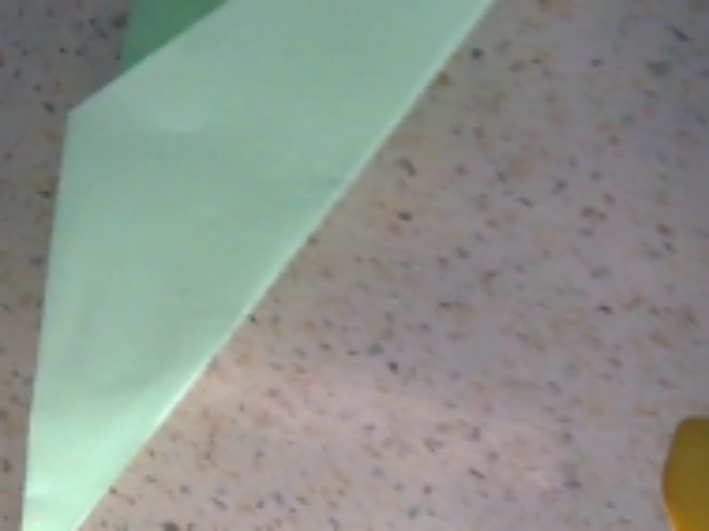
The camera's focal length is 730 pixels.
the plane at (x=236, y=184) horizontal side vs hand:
left
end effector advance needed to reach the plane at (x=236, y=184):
6.4 cm
